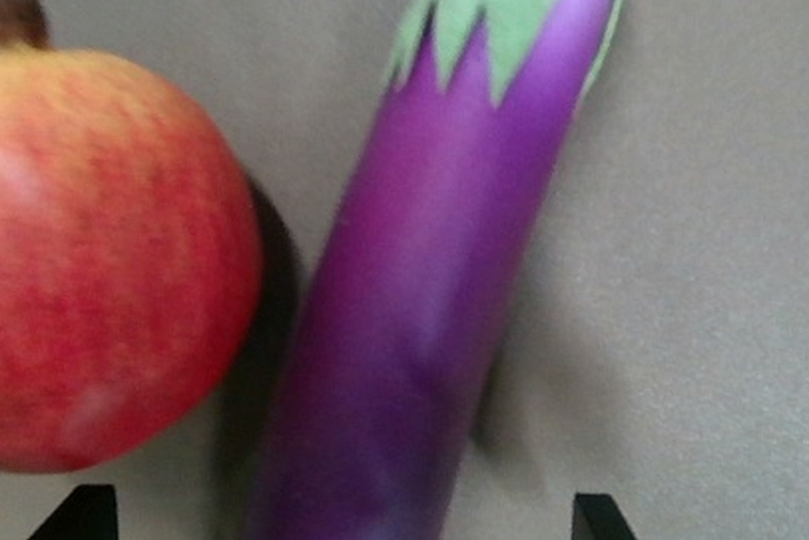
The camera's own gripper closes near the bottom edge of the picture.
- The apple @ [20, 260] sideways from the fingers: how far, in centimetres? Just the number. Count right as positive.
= -4.2
